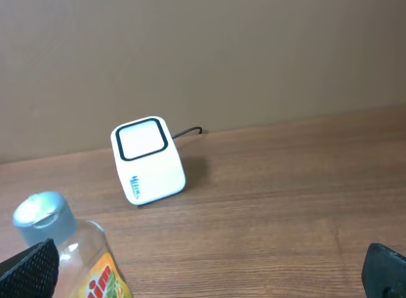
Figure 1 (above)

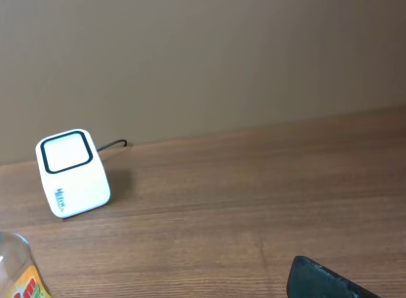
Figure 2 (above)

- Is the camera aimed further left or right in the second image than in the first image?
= right
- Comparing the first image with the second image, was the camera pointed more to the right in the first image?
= no
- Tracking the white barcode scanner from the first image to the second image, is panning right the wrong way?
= yes
